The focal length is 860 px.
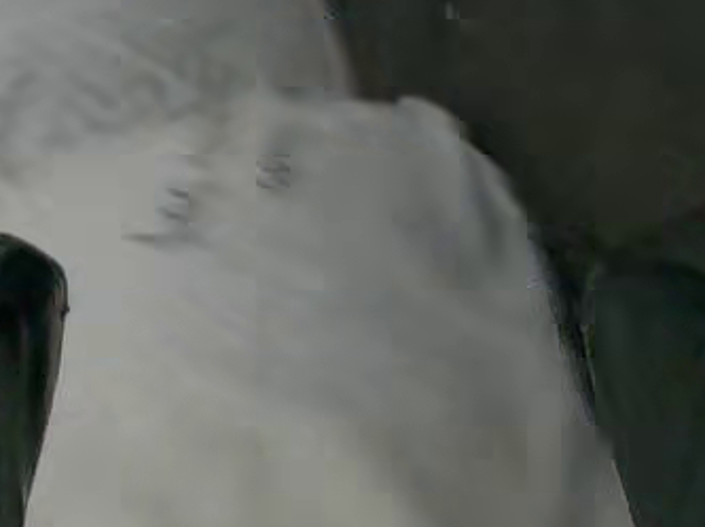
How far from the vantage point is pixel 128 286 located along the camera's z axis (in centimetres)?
33.6

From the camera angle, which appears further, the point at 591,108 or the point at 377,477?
the point at 591,108

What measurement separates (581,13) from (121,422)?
28.8 cm

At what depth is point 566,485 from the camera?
288mm

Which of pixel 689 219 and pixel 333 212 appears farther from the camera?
pixel 333 212

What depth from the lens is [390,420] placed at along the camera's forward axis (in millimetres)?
288

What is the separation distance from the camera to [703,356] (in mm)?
83

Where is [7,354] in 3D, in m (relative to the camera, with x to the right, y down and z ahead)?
(-0.032, 0.008, 0.077)

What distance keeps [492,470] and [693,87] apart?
161 millimetres

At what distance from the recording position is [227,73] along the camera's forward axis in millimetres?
879

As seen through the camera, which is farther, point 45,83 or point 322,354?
point 45,83

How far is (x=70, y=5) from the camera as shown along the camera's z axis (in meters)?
0.95

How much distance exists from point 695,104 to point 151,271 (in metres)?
0.22

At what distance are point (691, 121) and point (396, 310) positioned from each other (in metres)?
0.13

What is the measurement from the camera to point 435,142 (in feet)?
1.57

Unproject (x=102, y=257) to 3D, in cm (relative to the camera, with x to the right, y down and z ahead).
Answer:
(-10.4, -0.3, 34.7)

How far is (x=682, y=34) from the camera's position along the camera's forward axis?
13.34 inches
